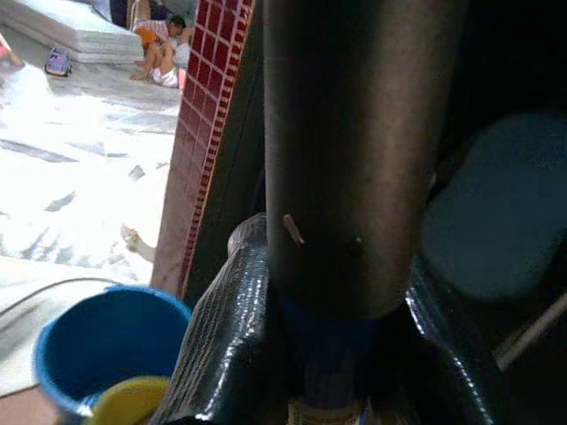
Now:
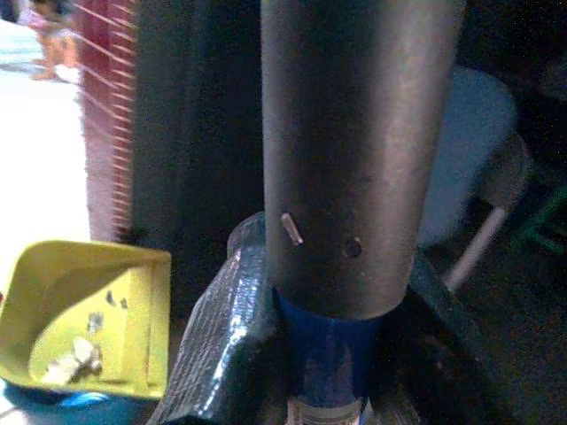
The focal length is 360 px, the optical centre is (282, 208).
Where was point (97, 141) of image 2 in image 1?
[192, 148]
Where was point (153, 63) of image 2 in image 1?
[260, 85]
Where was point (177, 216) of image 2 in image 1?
hidden
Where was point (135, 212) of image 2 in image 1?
[212, 220]
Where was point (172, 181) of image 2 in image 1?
[251, 196]
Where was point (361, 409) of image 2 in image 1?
on the gripper
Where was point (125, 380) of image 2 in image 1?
hidden
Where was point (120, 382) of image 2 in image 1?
hidden
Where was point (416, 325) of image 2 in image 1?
on the gripper
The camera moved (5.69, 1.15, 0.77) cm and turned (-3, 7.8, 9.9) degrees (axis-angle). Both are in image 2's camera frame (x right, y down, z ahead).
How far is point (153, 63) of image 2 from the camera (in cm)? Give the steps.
Same point in image 1: (260, 85)
Lens distortion: small
Without the rotation = (260, 85) rotated by (3, -7.8, -9.9) degrees = (186, 71)
Shift in x = 186 - 153 = 33 px
Pixels from centre = 186 - 282 = -96 px
Depth = (focal length · move right - pixels from centre · move ahead) / shift = (360 · 5.69 - (-96) · 0.77) / 33 = (2048.4 - (-73.92)) / 33 = 2122.32 / 33 = 64.3 cm
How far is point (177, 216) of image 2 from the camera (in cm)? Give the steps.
Same point in image 1: hidden, so can't triangulate
Estimated depth ≈ 87.3 cm
